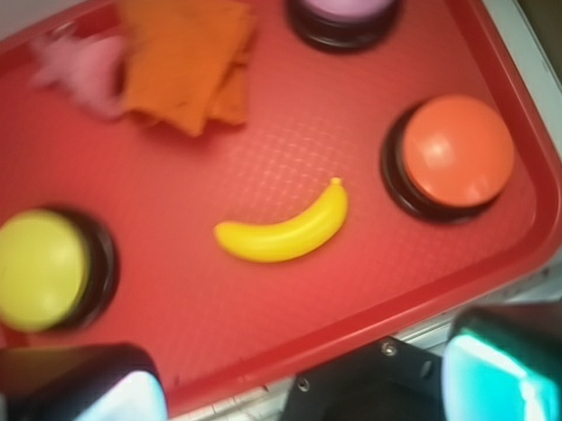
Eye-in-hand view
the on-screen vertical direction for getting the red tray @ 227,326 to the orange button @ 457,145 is up
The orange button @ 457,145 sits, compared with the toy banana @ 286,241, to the right in the photo.
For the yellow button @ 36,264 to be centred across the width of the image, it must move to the right.
